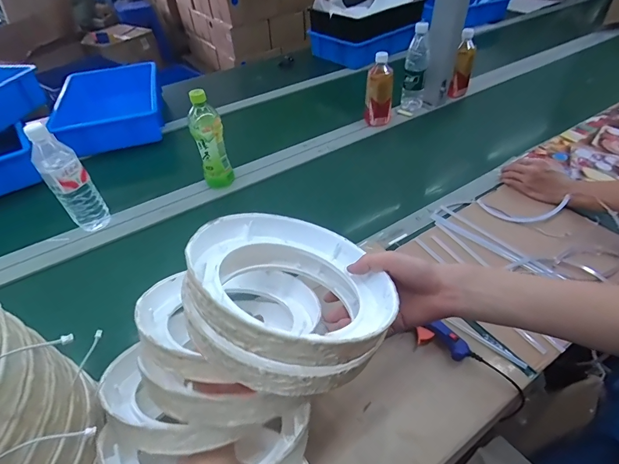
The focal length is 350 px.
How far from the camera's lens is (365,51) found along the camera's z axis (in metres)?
1.34

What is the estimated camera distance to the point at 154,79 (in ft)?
3.68

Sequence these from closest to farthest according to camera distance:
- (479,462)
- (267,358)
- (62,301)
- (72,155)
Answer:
(267,358)
(479,462)
(72,155)
(62,301)

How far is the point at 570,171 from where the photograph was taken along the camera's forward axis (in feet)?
2.61

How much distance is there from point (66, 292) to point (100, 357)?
17.0 centimetres

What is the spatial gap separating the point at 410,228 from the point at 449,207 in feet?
0.34

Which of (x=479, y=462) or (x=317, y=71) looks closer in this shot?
(x=479, y=462)

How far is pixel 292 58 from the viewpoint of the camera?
1464 mm

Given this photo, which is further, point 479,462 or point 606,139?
point 606,139

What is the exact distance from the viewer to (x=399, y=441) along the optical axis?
16.99 inches

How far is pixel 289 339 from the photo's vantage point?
26.7 cm

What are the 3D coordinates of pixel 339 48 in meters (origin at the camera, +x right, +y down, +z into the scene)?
(0.116, -0.720, 1.369)

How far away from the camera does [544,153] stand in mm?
872

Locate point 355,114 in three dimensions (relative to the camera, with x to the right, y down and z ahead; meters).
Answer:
(0.188, -0.482, 1.437)

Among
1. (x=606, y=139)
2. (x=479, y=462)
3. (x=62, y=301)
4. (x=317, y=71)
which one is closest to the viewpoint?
(x=479, y=462)

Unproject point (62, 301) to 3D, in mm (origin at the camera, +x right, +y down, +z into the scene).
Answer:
(-547, 155, 776)

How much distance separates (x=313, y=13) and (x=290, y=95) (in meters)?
0.33

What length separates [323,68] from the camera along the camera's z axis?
1.48 meters

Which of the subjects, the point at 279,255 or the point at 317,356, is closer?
the point at 317,356

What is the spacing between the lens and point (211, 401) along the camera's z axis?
321 millimetres

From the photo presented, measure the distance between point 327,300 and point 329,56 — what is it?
126.5 centimetres

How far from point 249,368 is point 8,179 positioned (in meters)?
0.93

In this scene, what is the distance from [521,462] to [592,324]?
0.898ft
